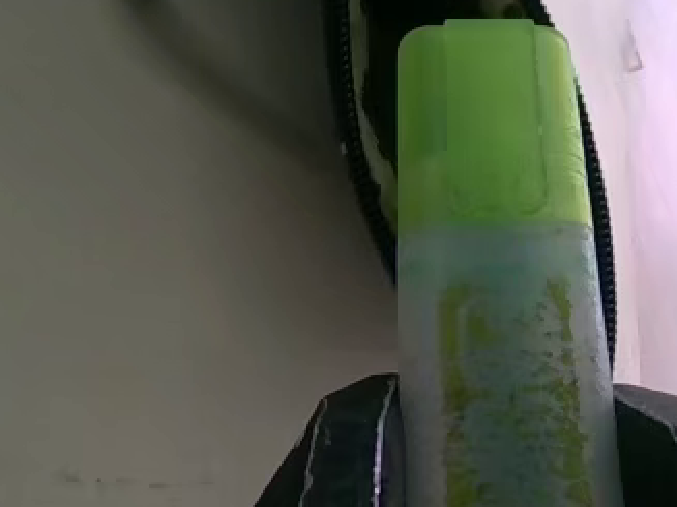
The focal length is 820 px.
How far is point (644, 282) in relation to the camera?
340 mm

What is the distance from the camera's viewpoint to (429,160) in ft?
0.34

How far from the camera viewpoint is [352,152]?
16.1 centimetres

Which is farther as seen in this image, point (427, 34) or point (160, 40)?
point (160, 40)

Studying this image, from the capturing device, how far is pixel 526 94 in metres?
0.10

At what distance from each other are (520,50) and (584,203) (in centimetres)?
2.4

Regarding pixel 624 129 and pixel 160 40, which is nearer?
pixel 160 40

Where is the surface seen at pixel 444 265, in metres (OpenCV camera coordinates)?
(0.012, 0.001, 0.094)

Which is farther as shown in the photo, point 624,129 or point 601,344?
point 624,129

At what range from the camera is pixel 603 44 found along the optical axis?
38.3cm

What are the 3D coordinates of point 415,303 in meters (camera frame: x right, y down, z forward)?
(0.009, 0.006, 0.094)

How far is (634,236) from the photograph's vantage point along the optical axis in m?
0.35

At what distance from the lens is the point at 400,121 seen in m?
0.11

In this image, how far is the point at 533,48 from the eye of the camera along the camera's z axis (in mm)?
108

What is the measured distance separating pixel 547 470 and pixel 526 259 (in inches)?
0.98

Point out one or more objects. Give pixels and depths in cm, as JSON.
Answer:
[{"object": "highlighter", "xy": [497, 439], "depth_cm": 8.2}]

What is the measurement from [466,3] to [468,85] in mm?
73
